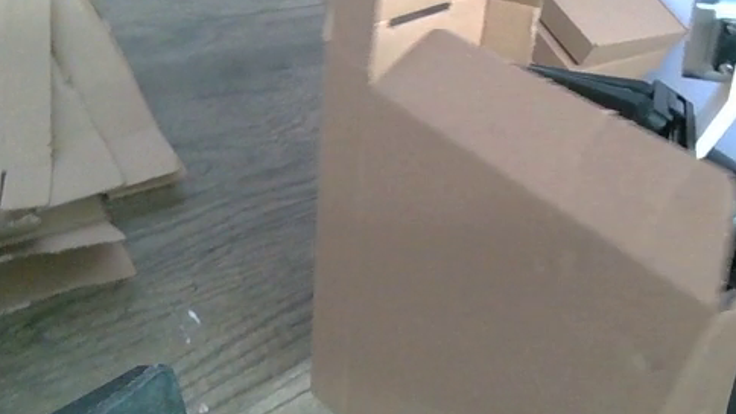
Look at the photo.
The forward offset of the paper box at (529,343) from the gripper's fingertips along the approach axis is 7.5 cm.
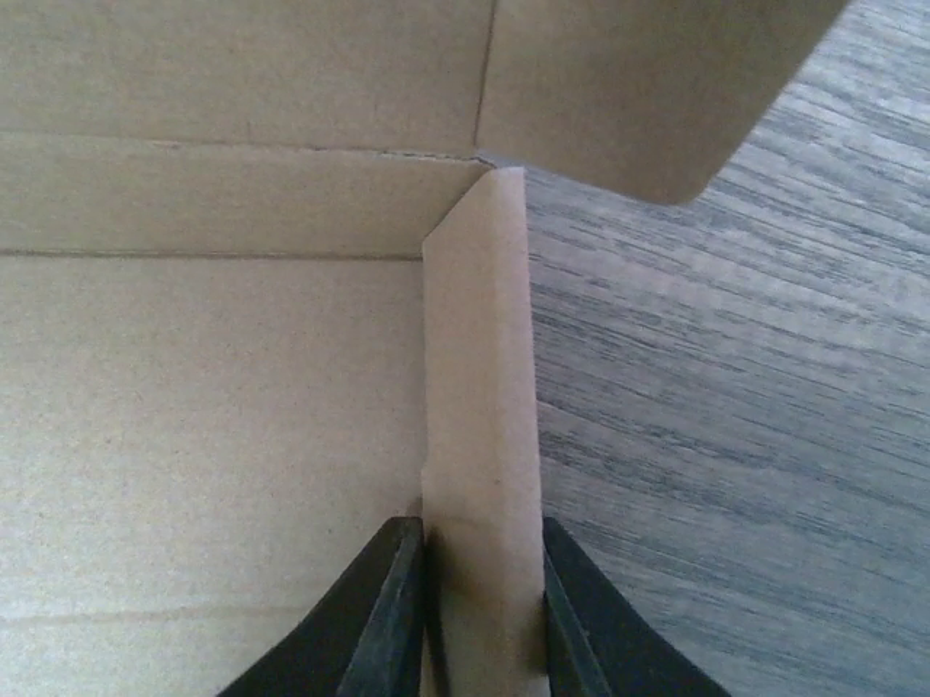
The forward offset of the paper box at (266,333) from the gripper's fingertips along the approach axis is 1.9 cm.
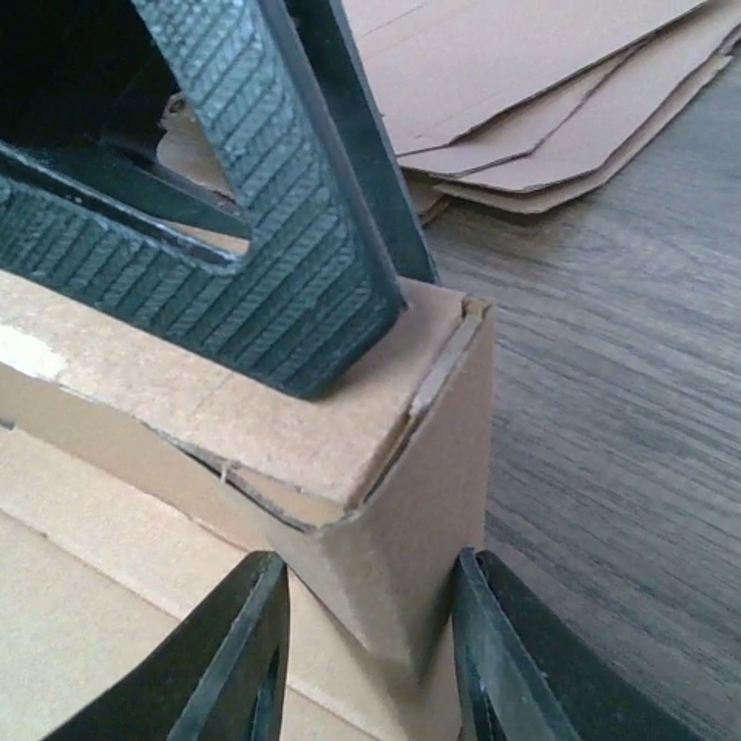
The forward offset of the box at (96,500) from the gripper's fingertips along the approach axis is 10.9 cm.
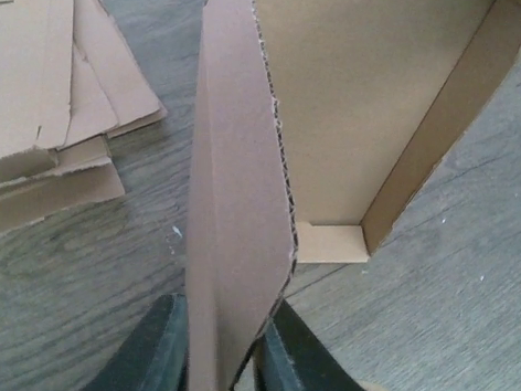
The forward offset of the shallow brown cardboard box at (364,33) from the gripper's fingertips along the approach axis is 11.8 cm.
